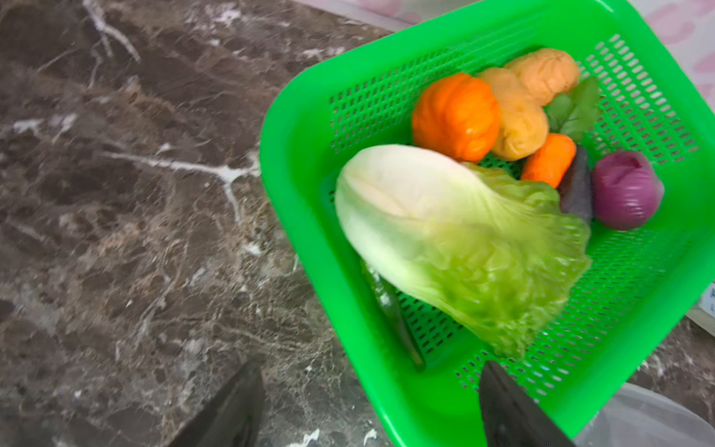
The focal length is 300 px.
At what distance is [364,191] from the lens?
0.215 meters

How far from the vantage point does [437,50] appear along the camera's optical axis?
22.9cm

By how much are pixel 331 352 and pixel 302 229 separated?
124 millimetres

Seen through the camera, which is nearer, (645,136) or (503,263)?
(503,263)

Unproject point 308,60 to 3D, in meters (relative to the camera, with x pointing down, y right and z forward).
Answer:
(-0.161, -0.052, 0.309)

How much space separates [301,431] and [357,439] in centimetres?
4.5

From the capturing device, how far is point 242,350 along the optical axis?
9.74 inches

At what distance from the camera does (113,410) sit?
0.746 ft

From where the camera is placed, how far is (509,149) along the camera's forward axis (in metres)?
0.280

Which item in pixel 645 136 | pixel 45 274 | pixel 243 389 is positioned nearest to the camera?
pixel 243 389

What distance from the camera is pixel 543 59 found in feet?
0.938

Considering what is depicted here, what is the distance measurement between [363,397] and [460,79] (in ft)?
0.853

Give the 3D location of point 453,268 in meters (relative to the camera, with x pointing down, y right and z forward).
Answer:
(0.027, 0.062, 0.192)

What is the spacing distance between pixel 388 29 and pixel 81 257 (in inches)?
13.98

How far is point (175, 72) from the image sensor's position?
11.18 inches

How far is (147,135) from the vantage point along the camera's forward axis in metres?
0.268

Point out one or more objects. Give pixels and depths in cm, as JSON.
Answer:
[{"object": "green basket", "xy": [285, 199], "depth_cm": 18.3}]

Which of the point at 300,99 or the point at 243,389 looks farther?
the point at 300,99
